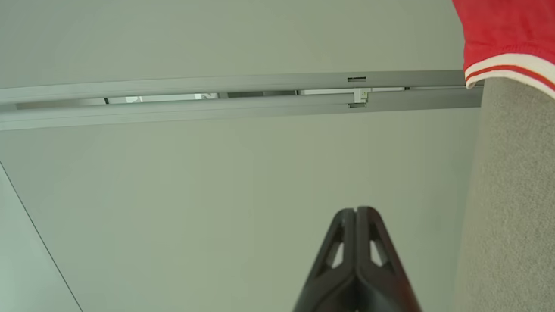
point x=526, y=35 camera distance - 179 mm
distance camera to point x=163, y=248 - 732 mm
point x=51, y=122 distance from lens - 648 mm
